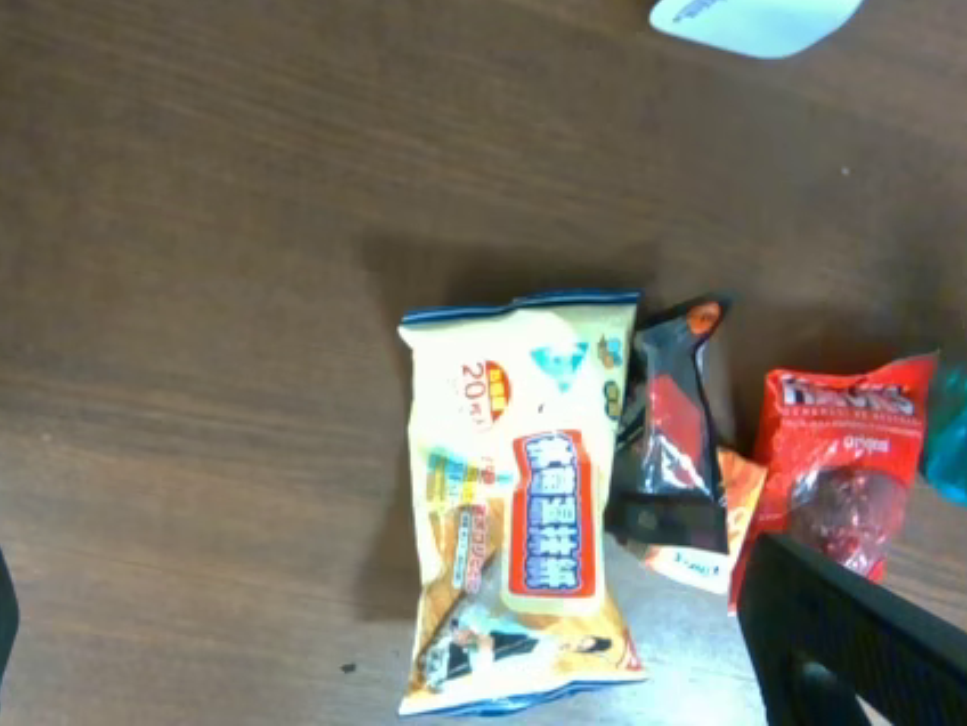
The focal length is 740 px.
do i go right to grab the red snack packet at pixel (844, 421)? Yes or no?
Yes

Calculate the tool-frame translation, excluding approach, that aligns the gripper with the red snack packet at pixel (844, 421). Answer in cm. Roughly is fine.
25 cm right, 15 cm down

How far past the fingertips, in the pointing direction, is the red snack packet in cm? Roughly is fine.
About 26 cm

